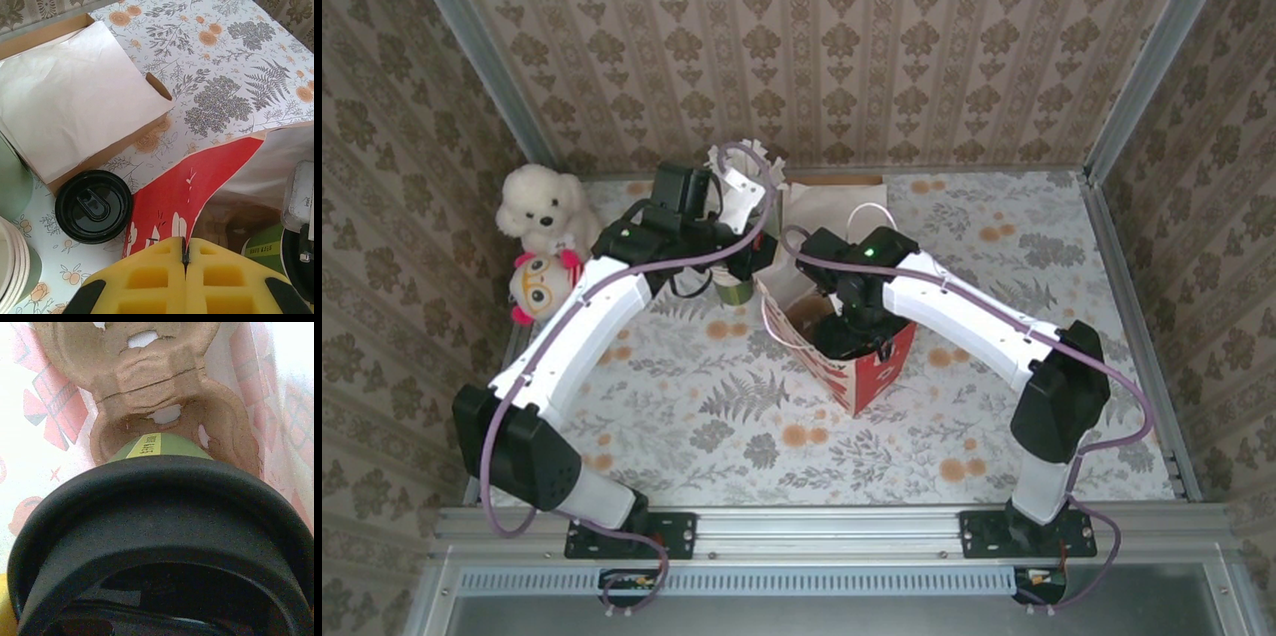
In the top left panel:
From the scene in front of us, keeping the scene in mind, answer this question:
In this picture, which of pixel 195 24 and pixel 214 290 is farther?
pixel 195 24

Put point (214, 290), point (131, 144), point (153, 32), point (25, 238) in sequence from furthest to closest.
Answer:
point (153, 32) > point (131, 144) > point (25, 238) > point (214, 290)

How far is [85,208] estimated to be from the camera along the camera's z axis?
0.328m

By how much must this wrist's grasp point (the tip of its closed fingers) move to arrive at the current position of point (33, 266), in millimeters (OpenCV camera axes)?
(-131, 73, 167)

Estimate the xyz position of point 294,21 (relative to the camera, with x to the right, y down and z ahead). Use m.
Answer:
(0.360, -0.358, 0.636)

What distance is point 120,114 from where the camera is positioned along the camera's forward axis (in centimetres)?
35.4

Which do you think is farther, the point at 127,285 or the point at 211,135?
the point at 211,135

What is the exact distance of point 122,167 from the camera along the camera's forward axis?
0.381 metres

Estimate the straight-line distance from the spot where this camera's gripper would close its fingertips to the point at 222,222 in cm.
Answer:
23.6

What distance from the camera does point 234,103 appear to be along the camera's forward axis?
1.541ft

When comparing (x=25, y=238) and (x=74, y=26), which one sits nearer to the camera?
(x=25, y=238)

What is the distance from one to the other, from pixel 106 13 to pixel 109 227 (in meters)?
0.412

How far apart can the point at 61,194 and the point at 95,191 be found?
4.1 centimetres

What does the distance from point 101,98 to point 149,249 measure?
1.029 ft

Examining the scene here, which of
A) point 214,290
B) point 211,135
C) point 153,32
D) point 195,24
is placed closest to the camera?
point 214,290

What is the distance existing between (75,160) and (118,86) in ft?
0.424

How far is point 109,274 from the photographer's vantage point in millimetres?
68

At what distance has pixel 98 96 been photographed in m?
0.364

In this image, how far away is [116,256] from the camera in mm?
331

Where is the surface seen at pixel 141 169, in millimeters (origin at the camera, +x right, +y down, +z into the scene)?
(-22, 19, 385)

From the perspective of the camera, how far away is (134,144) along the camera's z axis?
400 mm

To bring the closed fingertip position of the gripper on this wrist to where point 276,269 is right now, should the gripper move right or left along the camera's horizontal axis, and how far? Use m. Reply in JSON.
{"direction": "right", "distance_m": 0.093}

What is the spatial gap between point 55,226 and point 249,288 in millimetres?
319

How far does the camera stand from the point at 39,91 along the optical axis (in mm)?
359

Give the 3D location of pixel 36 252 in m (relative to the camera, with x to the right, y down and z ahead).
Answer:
(-0.135, 0.108, 0.297)

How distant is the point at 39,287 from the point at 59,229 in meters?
0.067

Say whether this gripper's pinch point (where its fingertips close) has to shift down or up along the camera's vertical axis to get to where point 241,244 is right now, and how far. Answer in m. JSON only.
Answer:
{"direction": "down", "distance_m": 0.073}
